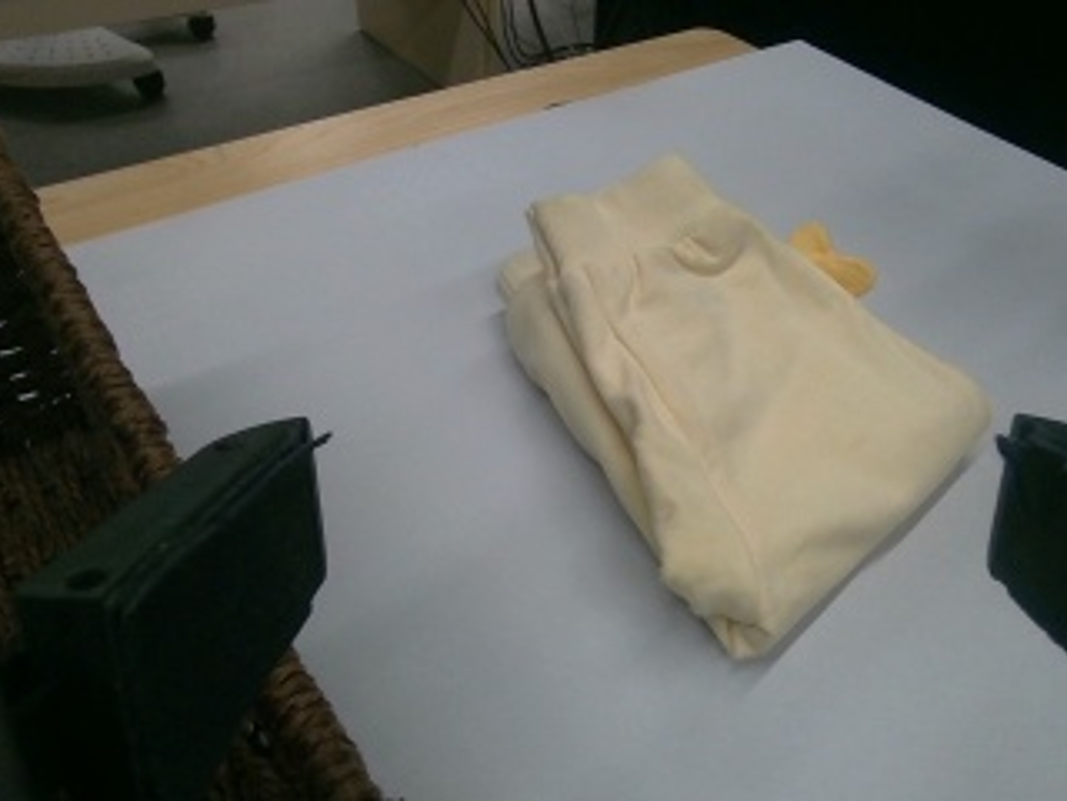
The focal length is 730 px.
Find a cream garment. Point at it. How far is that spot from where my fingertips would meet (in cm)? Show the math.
Where the fingertips would meet: at (642, 448), depth ~ 11.4 cm
Cream garment: at (775, 425), depth ~ 28.6 cm
Ahead = object depth - fingertip depth = 28.6 - 11.4 = 17.2 cm
Right of the fingertips ~ 6.7 cm
Down from the fingertips ~ 0.2 cm
Distance = sqrt(ahead**2 + right**2 + down**2) = sqrt(17.2**2 + 6.7**2 + 0.2**2) = 18.5 cm
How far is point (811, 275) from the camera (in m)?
0.33
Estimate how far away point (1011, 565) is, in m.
0.08
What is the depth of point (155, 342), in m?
0.32
